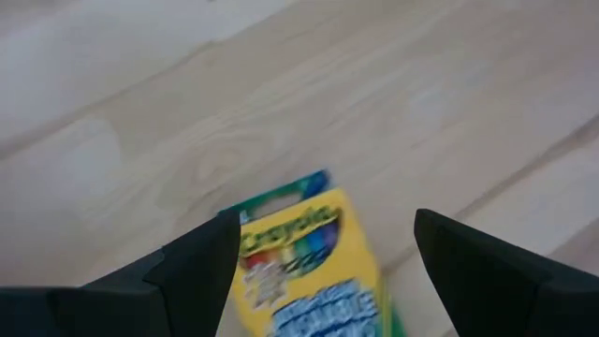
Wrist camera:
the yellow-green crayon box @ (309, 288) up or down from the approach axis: down
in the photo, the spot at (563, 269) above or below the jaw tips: below
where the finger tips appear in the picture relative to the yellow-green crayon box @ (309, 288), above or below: above
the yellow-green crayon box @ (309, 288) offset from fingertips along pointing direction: 2.3 centimeters
